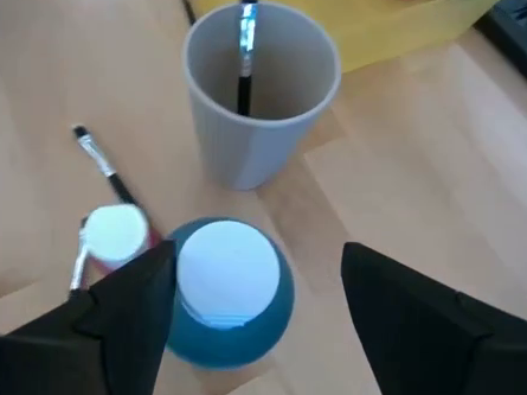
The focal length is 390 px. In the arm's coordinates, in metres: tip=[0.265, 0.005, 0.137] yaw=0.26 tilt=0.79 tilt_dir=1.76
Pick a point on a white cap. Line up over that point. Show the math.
White cap: pixel (227, 262)
Going straight down, the gripper lands at: (265, 258)
Gap right in the image: about -0.011 m
Gap up in the image: about -0.003 m
Image right, in the arm's axes = (cos(yaw), sin(yaw)) = (cos(0.26), sin(0.26)) = (0.966, 0.257)
Image up, in the arm's axes = (-sin(yaw), cos(yaw)) = (-0.257, 0.966)
Move = gap right * image right + gap up * image up = -0.011 * (0.966, 0.257) + (-0.003) * (-0.257, 0.966) = (-0.010, -0.006) m
New position = tip + move = (0.265, 0.005) + (-0.010, -0.006) = (0.255, -0.001) m
Length of the move = sqrt((-0.010)^2 + (-0.006)^2) = 0.012 m
Lined up to begin with (within 0.02 m)? 0.012 < 0.02, so yes
